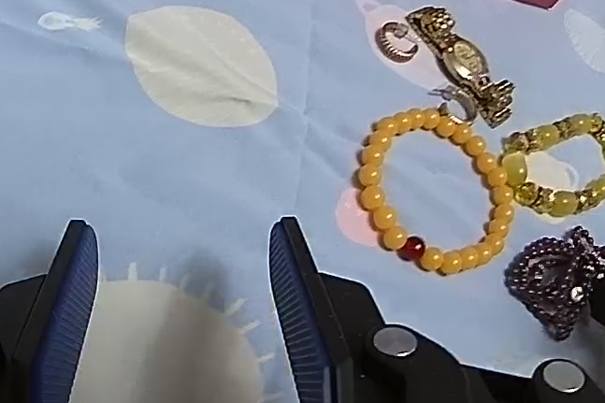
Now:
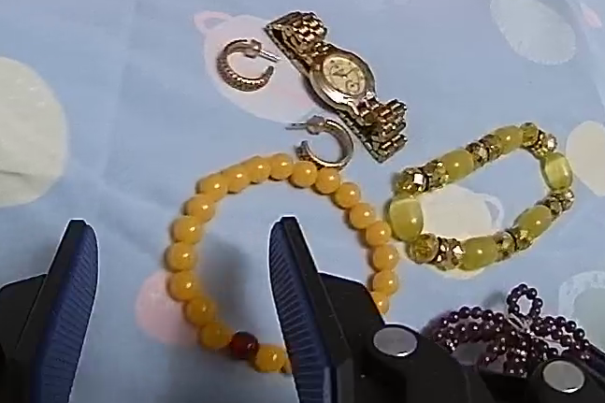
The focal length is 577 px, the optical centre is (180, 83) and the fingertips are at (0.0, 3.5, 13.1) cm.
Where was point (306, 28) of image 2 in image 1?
[440, 19]
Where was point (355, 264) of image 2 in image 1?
[481, 200]
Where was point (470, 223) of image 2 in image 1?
[557, 182]
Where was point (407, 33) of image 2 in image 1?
[508, 33]
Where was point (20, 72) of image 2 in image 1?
[231, 24]
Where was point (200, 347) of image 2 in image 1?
[382, 247]
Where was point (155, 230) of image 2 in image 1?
[345, 156]
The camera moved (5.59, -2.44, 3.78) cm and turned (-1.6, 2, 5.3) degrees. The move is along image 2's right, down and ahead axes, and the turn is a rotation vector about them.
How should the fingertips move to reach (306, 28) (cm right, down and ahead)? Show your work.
In image 1: (440, 19)
Lens distortion: too large to triangulate
Estimated depth ≈ 18.7 cm
Right of the camera = (x - centre x) * depth / focal length = (306 - 180) * 18.7 / 577 = 4.1 cm
Down from the camera = (y - centre y) * depth / focal length = (28 - 83) * 18.7 / 577 = -1.8 cm
Offset = (right, down, depth) - fingertips = (4.1, -1.8, 18.7) - (0.0, 3.5, 13.1) = (4.1, -5.3, 5.6) cm
If I closed now, would that point be between the fingertips? no
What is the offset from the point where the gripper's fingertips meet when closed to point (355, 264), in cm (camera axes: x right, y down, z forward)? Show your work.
In image 1: (481, 200)
Lens distortion: significant, but it mostly cancels in the depth
Corrected for the turn = (481, 200) rotated by (1.6, -2, -5.3) degrees = (463, 155)
Parallax in y = 155 - 264 = -109 px
Pixels from centre = 155 - 83 = 72 px
Depth = (focal length * move down - pixels from centre * move ahead) / parallax = (577 * (-2.44) - 72 * 3.78) / (-109) = (-1407.88 - 272.16) / (-109) = -1680.04 / (-109) = 15.4 cm
Right of the camera ≈ 5.0 cm
Down from the camera ≈ 5.2 cm
Offset = (right, down, depth) - fingertips = (5.0, 5.2, 15.4) - (0.0, 3.5, 13.1) = (5.0, 1.7, 2.3) cm
If I closed now, would that point be between the fingertips? no
